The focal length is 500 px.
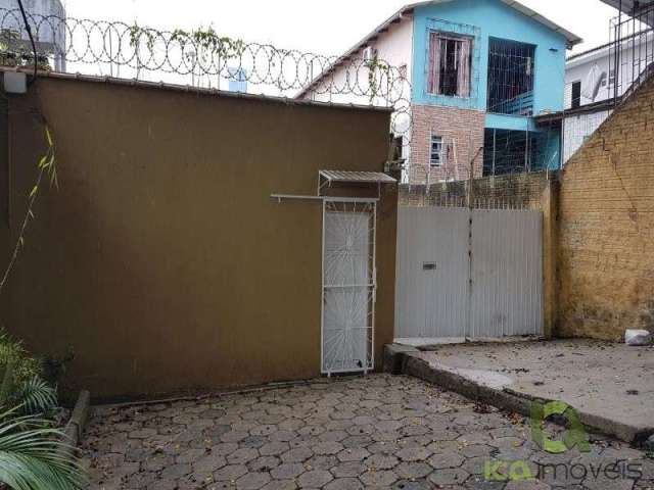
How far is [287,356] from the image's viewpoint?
5.97 m

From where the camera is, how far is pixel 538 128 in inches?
629

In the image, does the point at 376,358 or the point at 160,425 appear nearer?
the point at 160,425

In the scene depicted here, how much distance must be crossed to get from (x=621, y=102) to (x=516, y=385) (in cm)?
450

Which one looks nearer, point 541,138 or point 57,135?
point 57,135

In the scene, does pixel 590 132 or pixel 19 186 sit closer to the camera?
pixel 19 186

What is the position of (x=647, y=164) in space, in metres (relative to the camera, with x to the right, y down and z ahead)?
(4.21, -1.05, 6.63)

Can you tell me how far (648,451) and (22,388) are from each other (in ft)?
15.7

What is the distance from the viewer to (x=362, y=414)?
4785mm

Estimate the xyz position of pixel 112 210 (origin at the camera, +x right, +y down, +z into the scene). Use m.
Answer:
(-2.26, -0.36, 5.32)

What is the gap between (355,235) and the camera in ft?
20.5

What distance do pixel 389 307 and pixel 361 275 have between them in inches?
22.7

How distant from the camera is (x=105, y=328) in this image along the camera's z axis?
5316mm

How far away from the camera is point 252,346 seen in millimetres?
5828

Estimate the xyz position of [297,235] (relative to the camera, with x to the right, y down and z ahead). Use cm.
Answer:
(-34, -11, 597)

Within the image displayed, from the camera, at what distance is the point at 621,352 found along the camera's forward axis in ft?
20.6

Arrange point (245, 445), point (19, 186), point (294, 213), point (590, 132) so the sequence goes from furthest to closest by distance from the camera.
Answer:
point (590, 132) → point (294, 213) → point (19, 186) → point (245, 445)

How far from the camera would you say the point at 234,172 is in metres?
5.72

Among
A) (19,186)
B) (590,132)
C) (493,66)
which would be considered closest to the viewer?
(19,186)

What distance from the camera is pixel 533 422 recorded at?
4.29 metres

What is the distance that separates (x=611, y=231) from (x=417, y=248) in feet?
9.07

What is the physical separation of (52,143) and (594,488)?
215 inches

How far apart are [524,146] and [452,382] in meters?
13.7
